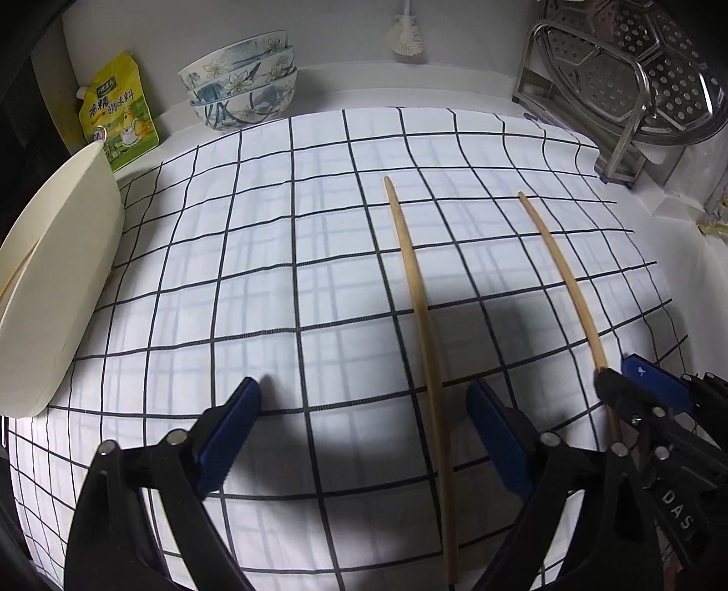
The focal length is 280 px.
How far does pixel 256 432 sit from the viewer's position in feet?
0.353

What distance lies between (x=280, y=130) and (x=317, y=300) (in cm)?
16.5

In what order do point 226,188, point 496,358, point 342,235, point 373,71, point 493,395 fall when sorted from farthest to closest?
point 373,71, point 226,188, point 342,235, point 496,358, point 493,395

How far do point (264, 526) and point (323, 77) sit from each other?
434 millimetres

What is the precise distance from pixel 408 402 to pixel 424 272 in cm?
6.8

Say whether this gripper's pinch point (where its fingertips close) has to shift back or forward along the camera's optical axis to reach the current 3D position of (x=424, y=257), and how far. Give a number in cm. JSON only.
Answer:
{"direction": "forward", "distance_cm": 2.0}

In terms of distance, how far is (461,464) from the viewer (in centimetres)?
10.0

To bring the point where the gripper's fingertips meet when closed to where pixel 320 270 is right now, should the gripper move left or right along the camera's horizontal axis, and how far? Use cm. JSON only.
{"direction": "left", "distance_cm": 2.3}

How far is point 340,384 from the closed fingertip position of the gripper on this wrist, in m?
0.016

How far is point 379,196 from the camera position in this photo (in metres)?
0.174

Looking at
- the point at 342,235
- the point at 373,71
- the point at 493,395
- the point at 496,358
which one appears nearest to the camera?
the point at 493,395

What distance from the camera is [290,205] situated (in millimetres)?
172

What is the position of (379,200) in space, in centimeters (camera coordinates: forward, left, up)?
(17.3, -1.0, 6.8)

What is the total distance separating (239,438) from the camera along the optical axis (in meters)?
0.086

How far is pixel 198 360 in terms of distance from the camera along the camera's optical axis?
123 millimetres

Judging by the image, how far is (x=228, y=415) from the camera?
8.2 centimetres

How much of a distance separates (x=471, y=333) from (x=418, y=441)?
0.057m

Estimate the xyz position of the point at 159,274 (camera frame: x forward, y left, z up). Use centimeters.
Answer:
(14.9, 13.7, 2.0)

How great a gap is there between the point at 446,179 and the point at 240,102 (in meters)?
0.191

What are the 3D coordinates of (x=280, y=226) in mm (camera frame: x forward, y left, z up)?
(163, 52, 48)

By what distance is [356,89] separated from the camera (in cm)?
29.1

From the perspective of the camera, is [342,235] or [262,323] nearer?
[262,323]

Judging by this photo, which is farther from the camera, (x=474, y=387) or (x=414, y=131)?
(x=414, y=131)

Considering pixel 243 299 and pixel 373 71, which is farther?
pixel 373 71

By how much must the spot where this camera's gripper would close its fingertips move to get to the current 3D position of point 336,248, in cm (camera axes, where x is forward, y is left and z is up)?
(2.3, 1.5, 6.6)

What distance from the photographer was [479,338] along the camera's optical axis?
0.127m

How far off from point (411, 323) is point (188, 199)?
0.641 feet
